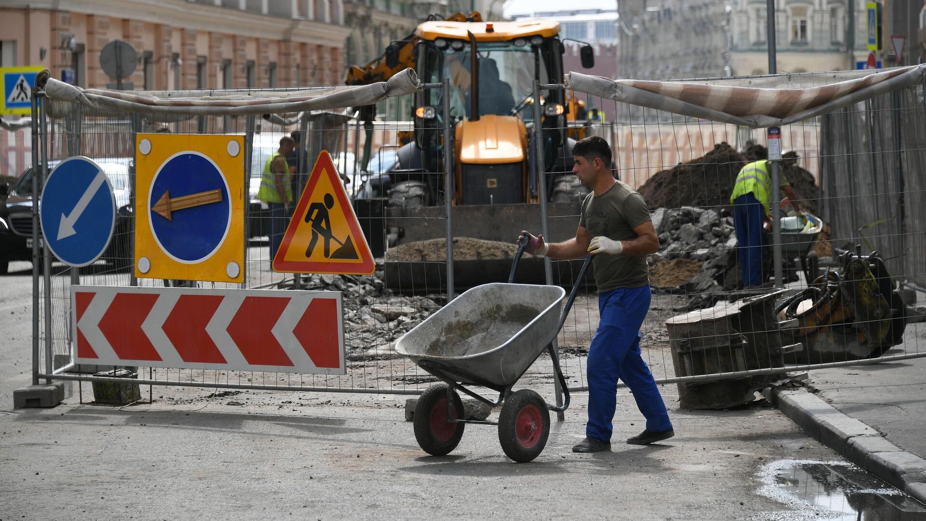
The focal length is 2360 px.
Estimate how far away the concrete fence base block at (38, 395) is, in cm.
1668.7
